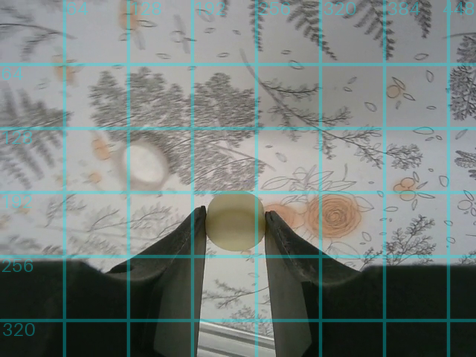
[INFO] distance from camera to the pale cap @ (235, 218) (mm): 135
